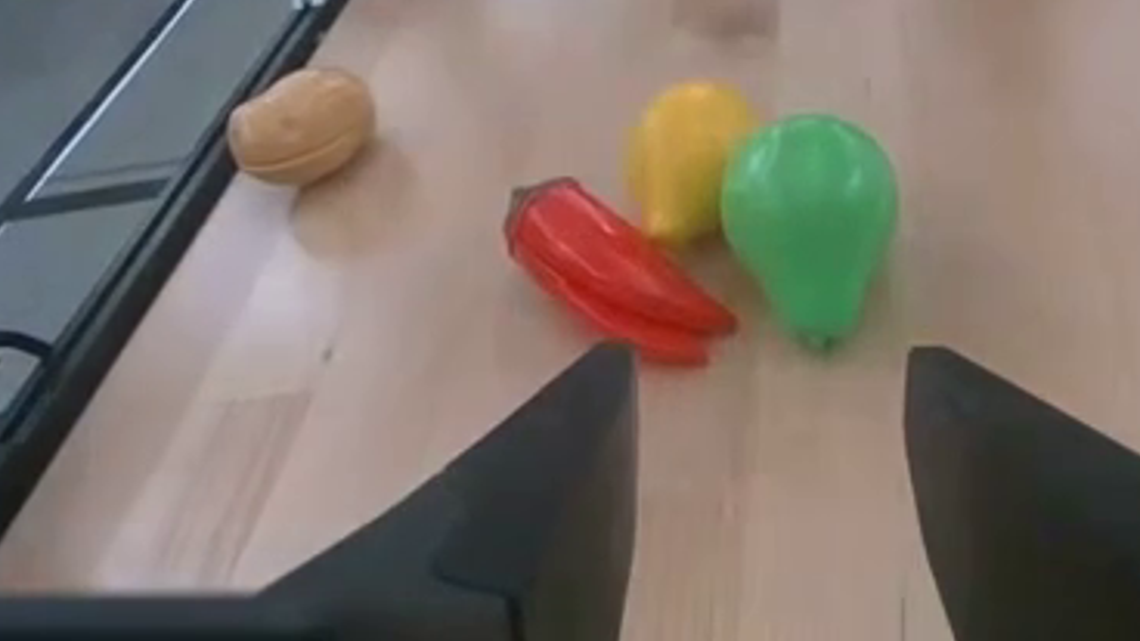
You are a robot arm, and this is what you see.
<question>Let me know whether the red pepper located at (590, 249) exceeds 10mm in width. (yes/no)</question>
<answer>Yes.</answer>
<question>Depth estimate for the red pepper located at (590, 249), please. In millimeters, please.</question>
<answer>Approximately 296mm.</answer>
